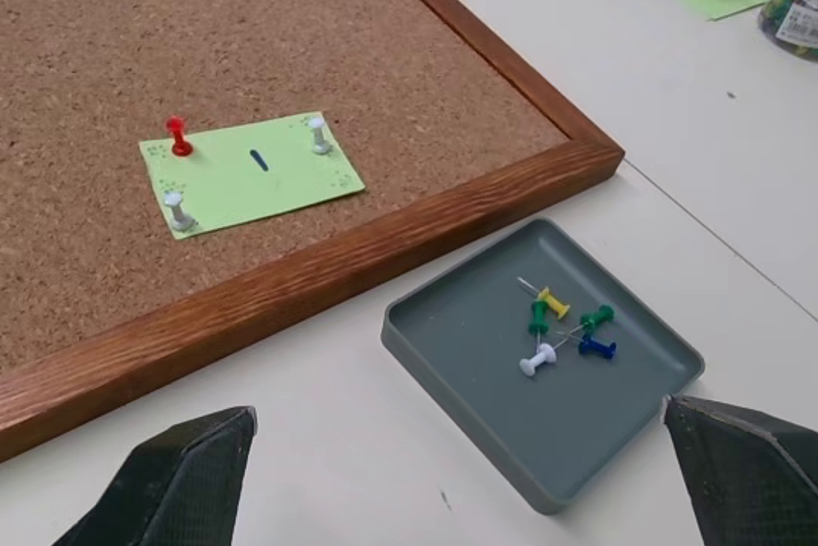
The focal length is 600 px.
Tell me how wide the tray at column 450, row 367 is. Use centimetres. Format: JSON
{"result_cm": 8.9}
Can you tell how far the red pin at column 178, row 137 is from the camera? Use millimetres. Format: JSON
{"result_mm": 223}
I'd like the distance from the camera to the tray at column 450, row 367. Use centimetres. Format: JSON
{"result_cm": 21.3}
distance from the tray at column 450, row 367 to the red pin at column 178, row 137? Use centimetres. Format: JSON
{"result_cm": 13.3}
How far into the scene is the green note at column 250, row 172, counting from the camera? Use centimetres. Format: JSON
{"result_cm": 22.9}
